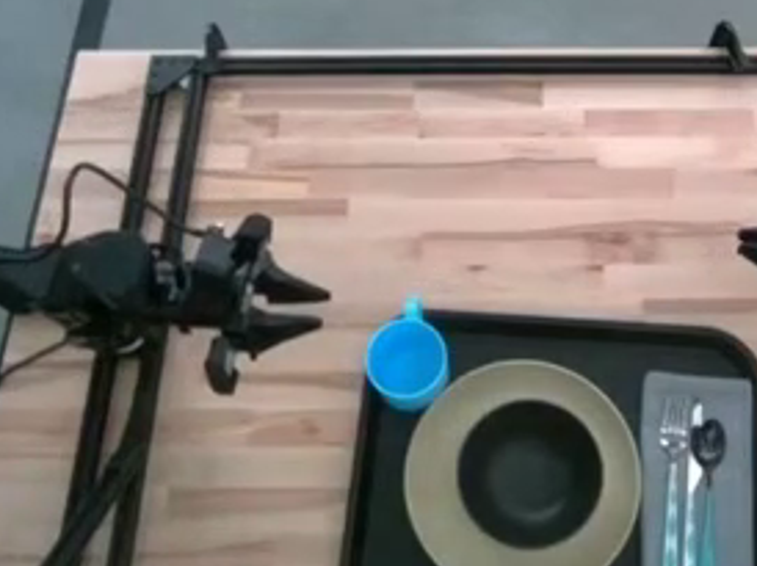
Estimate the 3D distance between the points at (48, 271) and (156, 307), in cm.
11.0
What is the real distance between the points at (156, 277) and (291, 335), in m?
0.14
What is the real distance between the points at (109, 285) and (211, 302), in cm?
9.7
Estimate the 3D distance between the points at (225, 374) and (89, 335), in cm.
20.3
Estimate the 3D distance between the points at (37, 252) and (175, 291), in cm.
14.2
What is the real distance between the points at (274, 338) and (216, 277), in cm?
9.9
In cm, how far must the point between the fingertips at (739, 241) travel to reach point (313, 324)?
43.1
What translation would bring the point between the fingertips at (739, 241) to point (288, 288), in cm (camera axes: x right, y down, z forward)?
-45.3, 4.8, 1.0
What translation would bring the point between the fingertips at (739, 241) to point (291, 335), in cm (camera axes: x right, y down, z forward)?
-44.6, 9.3, -0.4
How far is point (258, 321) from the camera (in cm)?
84.6
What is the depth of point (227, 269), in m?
0.82
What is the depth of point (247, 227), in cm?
91.0
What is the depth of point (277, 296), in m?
0.91
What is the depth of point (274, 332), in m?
0.87
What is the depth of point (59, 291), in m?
0.84
